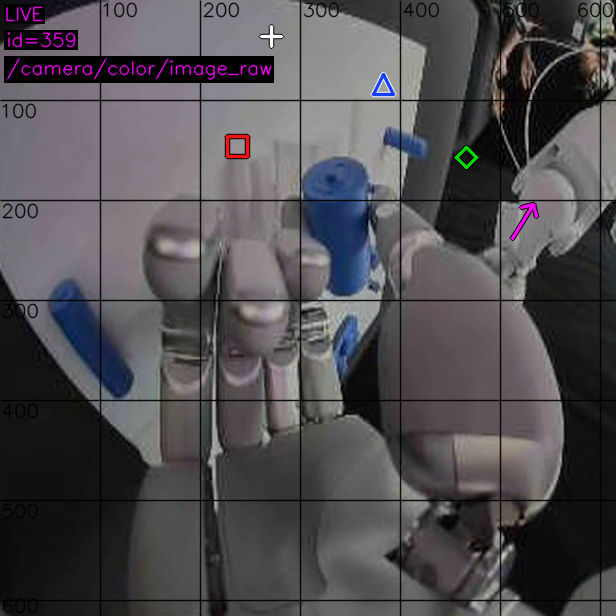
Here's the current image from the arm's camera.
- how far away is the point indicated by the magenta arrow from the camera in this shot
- 0.222 m
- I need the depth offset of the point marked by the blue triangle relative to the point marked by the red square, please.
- 0.070 m
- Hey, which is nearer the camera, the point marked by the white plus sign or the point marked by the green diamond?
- The point marked by the white plus sign
